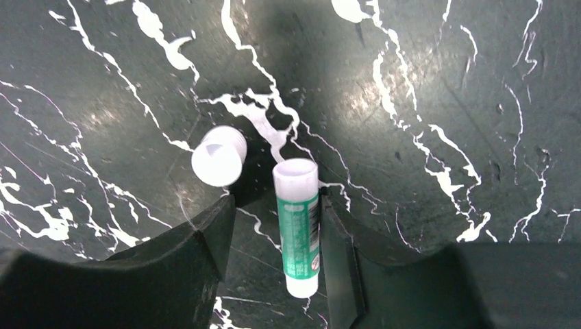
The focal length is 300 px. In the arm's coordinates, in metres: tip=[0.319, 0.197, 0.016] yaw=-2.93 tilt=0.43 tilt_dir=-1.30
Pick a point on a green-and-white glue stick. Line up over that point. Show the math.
Green-and-white glue stick: at (299, 230)
Spot straight below the gripper: (275, 202)
Gap right in the picture: about 0.011 m
Gap up in the picture: about -0.005 m
Picture right, in the arm's axes = (cos(yaw), sin(yaw)) = (cos(-2.93), sin(-2.93)) = (-0.978, -0.210)
Picture up, in the arm's axes = (-sin(yaw), cos(yaw)) = (0.210, -0.978)
Move = gap right * picture right + gap up * picture up = 0.011 * (-0.978, -0.210) + (-0.005) * (0.210, -0.978) = (-0.012, 0.003) m
Goal = tip + move = (0.319, 0.197) + (-0.012, 0.003) = (0.307, 0.200) m
Distance to move = sqrt((-0.012)^2 + 0.003^2) = 0.012 m
Lined up already (within 0.02 m)? 0.012 < 0.02, so yes
